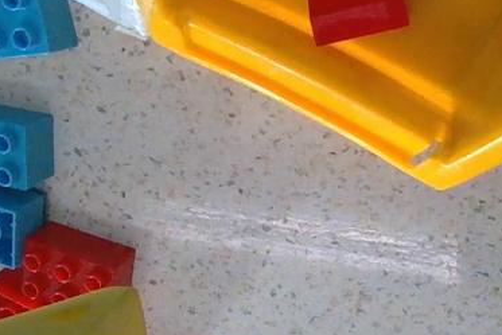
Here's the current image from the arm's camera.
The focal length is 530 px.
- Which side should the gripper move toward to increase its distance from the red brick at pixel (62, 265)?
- Right.
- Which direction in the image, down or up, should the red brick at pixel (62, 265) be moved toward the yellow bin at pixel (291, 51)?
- Up.
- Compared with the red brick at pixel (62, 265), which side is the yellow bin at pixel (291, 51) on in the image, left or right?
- Right.
